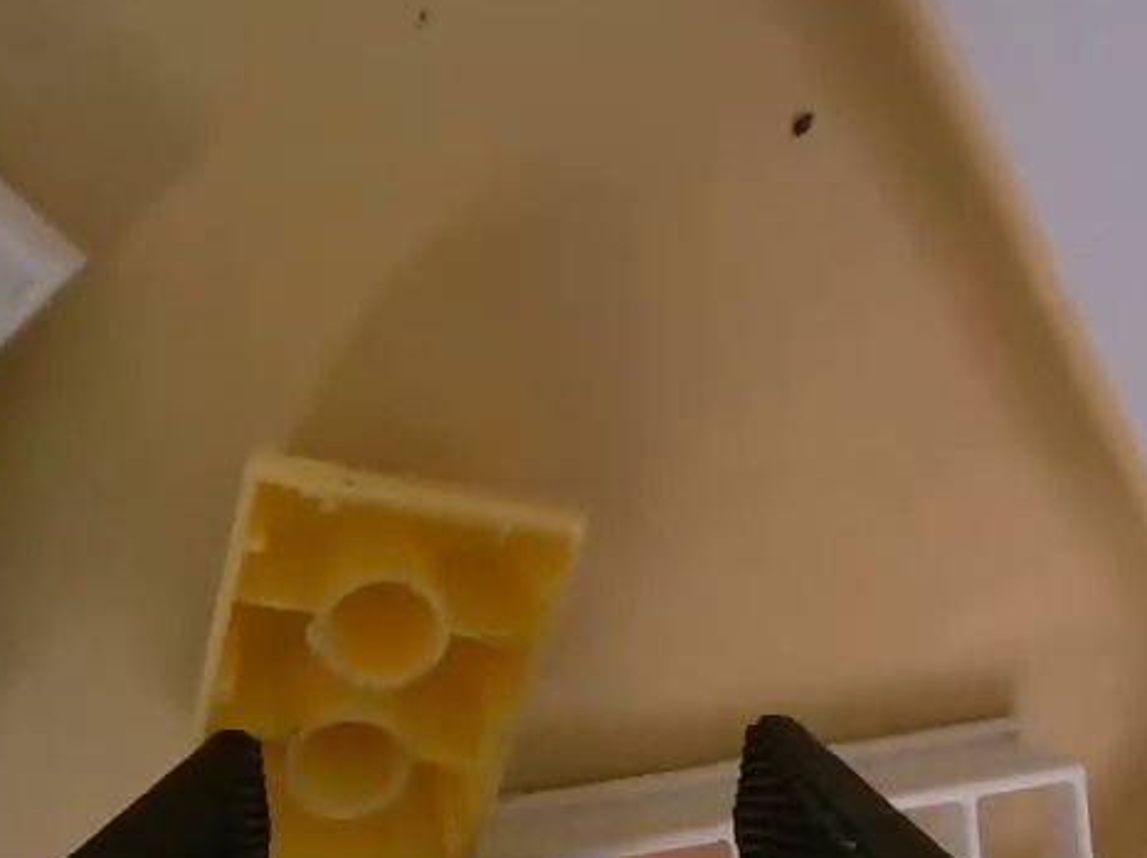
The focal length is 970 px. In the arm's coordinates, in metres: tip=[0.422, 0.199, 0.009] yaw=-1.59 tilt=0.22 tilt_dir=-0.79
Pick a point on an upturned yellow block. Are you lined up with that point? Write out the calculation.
Upturned yellow block: pixel (400, 706)
Where the gripper would land: (500, 750)
Offset right in the image ≈ -0.010 m
Offset up in the image ≈ 0.006 m
Image right, in the arm's axes = (cos(yaw), sin(yaw)) = (cos(-1.59), sin(-1.59)) = (-0.019, -1.000)
Image up, in the arm's axes = (-sin(yaw), cos(yaw)) = (1.000, -0.019)
Move = offset right · image right + offset up · image up = -0.010 · (-0.019, -1.000) + 0.006 · (1.000, -0.019) = (0.006, 0.010) m
New position = tip + move = (0.422, 0.199) + (0.006, 0.010) = (0.428, 0.209) m
Distance to move = √(0.006² + 0.010²) = 0.012 m
Lined up (within 0.02 m)? 0.012 < 0.02, so yes
